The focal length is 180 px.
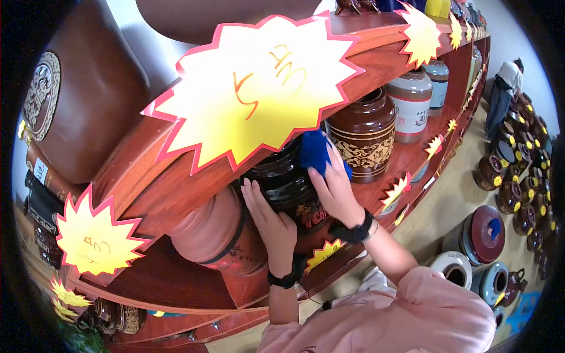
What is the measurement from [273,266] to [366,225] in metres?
0.19

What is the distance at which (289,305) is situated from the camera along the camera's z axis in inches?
12.76

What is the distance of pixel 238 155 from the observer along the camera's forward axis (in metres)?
0.12

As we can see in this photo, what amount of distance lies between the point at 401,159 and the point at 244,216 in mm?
520

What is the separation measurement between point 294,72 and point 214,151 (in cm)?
7.2

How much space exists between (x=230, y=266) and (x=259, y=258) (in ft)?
0.29

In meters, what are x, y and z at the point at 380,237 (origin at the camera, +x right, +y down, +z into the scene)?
(0.168, 0.105, 0.290)

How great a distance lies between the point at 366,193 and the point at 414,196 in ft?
2.52

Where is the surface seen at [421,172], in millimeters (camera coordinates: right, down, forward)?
(784, -43, 864)

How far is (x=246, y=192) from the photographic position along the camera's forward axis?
12.52 inches

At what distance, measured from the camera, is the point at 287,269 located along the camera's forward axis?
32.8 centimetres

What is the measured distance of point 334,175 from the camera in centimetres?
27.8

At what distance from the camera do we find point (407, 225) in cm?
126.5

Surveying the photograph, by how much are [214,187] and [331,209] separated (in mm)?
205

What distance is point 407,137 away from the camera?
55.1 centimetres

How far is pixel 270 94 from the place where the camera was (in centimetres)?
10.3

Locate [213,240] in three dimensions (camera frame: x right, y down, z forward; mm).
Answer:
(-130, 105, 282)

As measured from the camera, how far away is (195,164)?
4.22 inches
